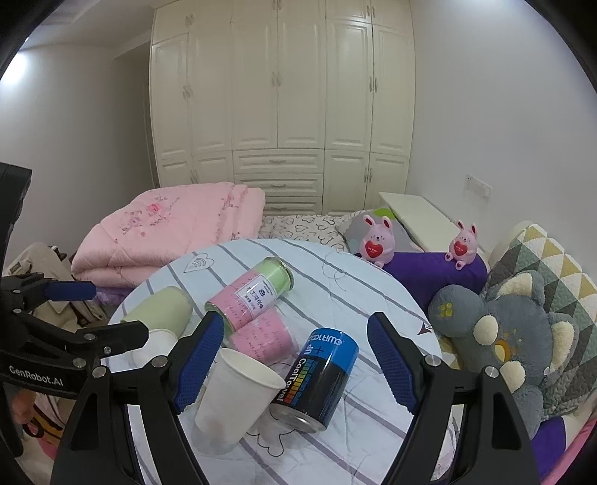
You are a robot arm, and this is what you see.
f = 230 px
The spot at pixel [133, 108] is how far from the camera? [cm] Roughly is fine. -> Around 227cm
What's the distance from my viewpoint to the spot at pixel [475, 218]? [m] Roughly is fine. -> Around 1.01m
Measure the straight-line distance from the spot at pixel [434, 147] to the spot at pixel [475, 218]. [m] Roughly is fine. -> Around 0.70m
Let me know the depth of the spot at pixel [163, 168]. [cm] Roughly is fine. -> Around 189cm
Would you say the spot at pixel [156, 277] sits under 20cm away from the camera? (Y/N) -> N
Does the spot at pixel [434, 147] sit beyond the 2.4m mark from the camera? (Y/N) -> N
